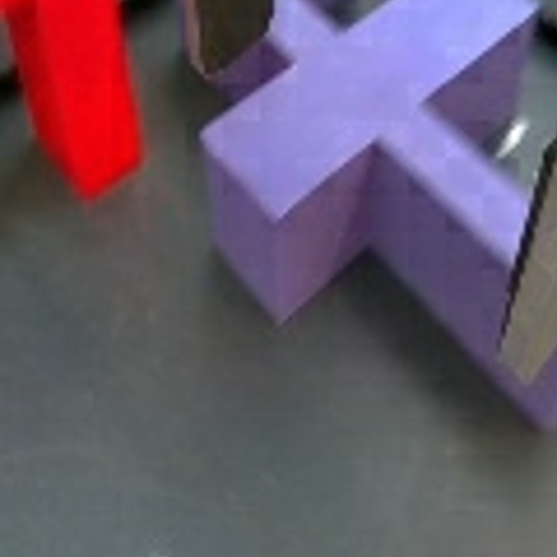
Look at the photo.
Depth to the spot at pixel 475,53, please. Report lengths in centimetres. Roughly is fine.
20
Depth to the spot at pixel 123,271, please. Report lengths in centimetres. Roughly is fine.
20
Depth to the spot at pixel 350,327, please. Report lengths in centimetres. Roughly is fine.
19
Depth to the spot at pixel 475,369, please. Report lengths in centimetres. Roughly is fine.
18
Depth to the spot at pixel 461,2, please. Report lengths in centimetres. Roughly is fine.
21
